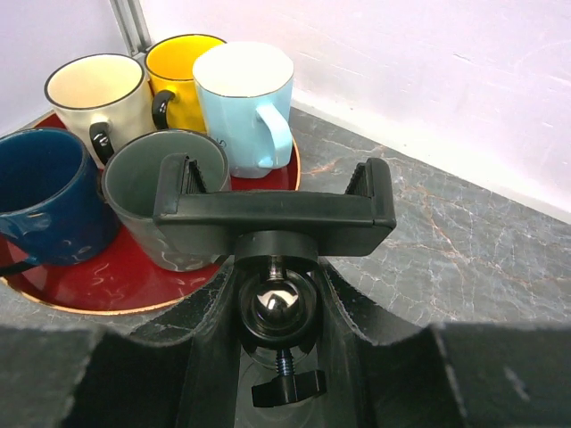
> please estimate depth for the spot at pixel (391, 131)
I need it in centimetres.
Its depth is about 42.0 cm.
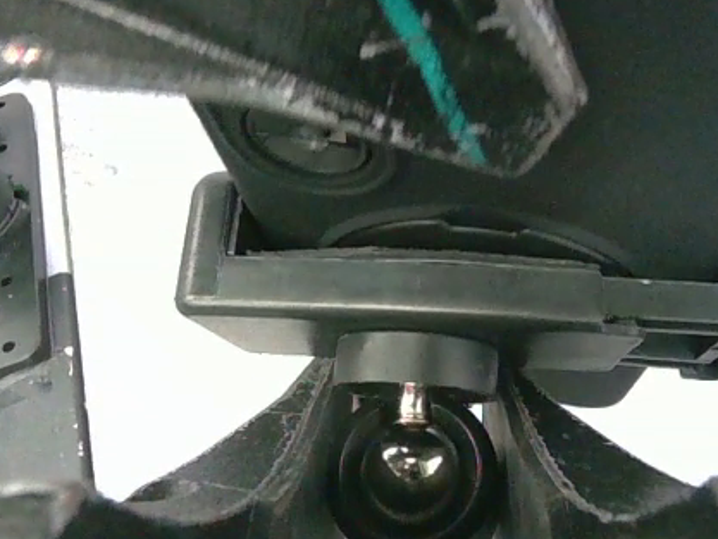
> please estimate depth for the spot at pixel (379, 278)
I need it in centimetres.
Its depth is about 9.9 cm.
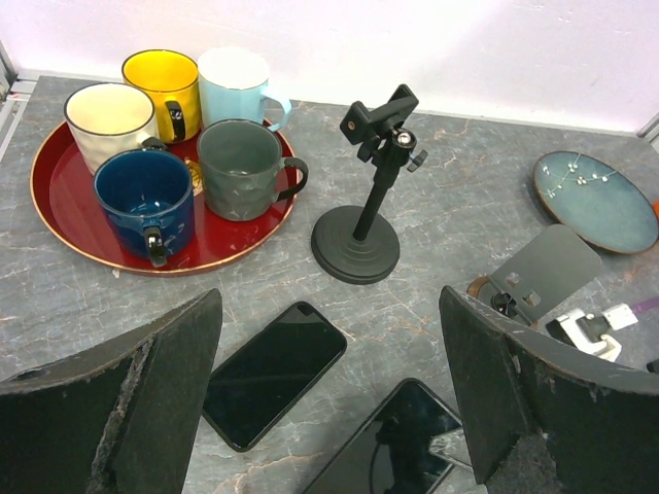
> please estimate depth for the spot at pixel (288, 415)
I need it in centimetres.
Its depth is about 37.9 cm.
